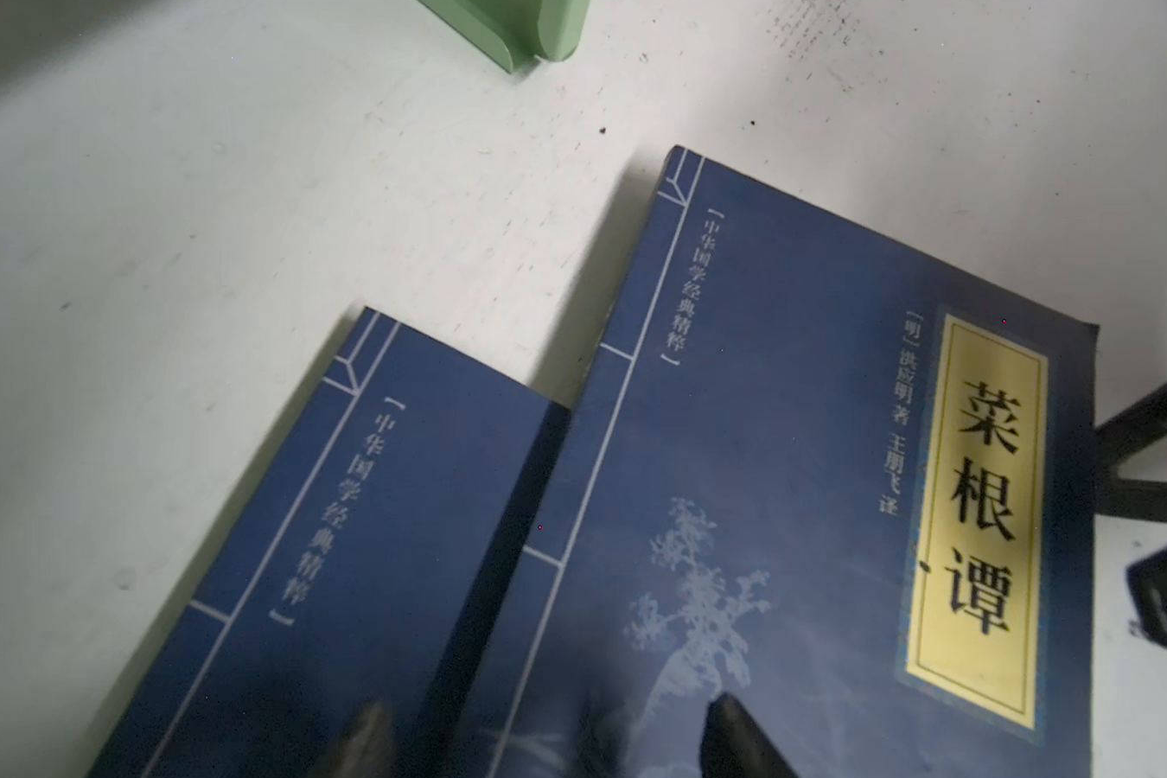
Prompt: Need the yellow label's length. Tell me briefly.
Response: The length of the yellow label is about 9.3 centimeters.

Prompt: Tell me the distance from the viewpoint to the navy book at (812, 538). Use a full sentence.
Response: The navy book at (812, 538) is at a depth of 13.5 centimeters.

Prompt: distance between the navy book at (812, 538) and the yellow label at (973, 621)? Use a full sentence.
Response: A straight line from the navy book at (812, 538) to the yellow label at (973, 621) would be 4.1 centimeters long.

